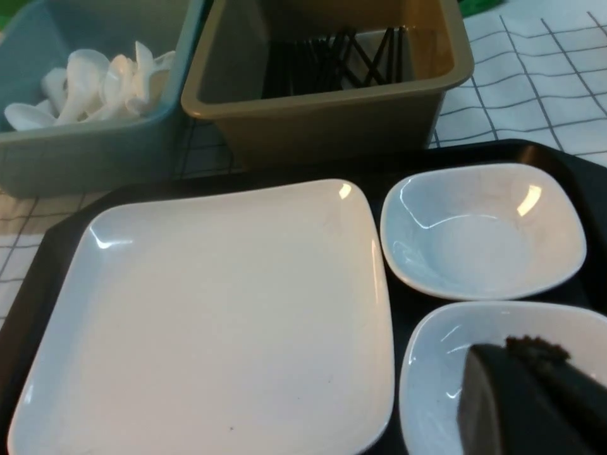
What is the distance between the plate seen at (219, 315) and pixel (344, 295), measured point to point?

0.093m

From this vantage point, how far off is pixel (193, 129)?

0.617m

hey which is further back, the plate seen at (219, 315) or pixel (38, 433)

The plate seen at (219, 315)

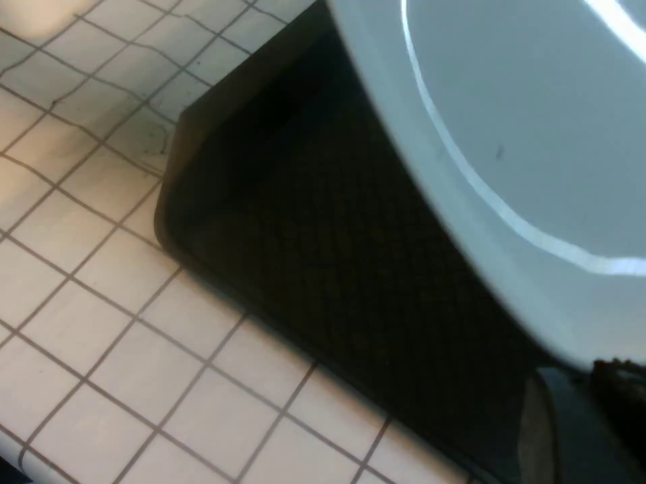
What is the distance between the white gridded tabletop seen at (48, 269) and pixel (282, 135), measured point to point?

0.164m

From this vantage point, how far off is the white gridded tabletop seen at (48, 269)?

0.361m

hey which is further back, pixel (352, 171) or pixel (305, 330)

Pixel (352, 171)

